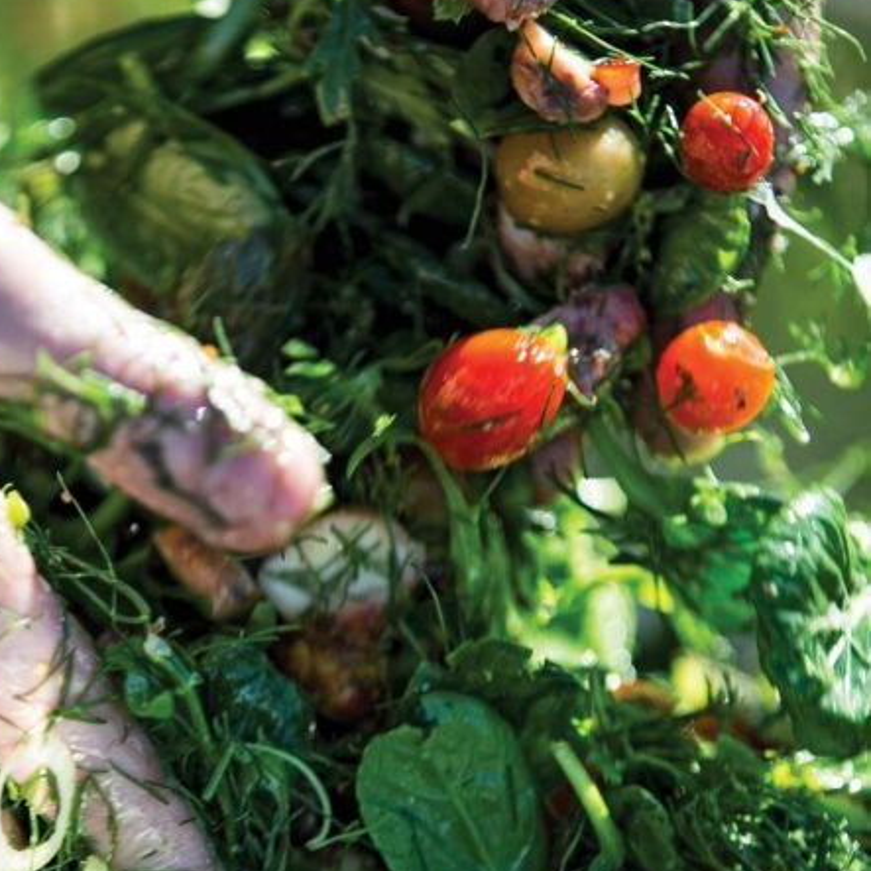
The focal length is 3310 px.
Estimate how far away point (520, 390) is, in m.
0.504
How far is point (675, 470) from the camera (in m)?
0.556
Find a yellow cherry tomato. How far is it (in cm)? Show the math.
Pixel: (569, 175)
Endpoints: (500, 185), (641, 166)
Span in the image = √((641 − 500)² + (185 − 166)²) = 142 px
Real span ≈ 2.3 cm
Distance from the camera = focal length × real span / span in the image = 3310 × 2.3 / 142 = 53.6 cm
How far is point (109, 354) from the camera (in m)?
0.450
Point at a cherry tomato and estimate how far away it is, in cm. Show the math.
Pixel: (492, 396)
Endpoints: (431, 447), (565, 339)
Span in the image = √((565 − 431)² + (447 − 339)²) = 172 px
Real span ≈ 2.6 cm
Distance from the camera = focal length × real span / span in the image = 3310 × 2.6 / 172 = 50.0 cm
